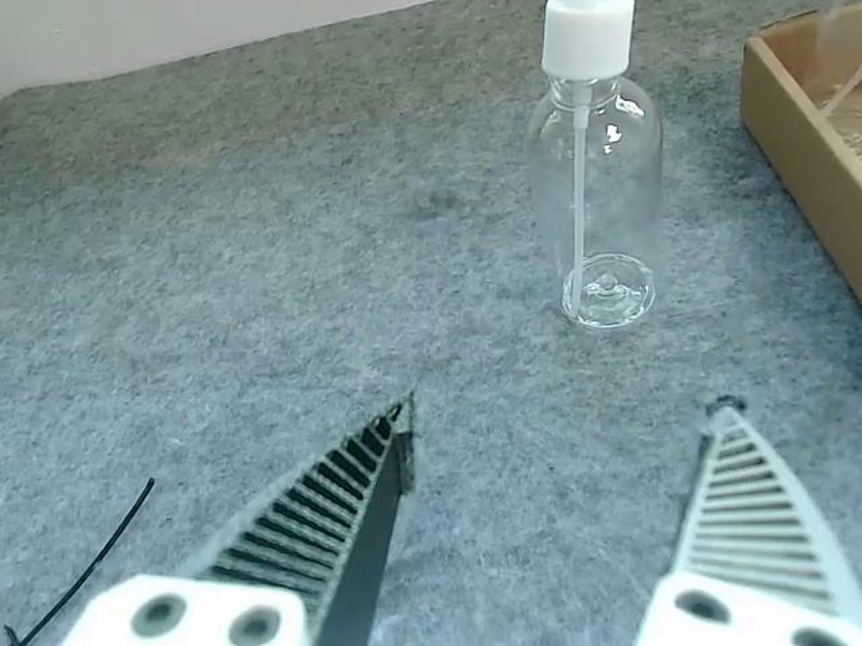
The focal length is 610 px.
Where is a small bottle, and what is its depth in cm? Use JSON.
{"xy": [594, 135], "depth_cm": 17.4}
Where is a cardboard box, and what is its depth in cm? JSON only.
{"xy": [810, 155], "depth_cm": 22.6}
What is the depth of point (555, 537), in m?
0.20
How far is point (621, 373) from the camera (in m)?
0.23
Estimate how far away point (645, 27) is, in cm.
33.9
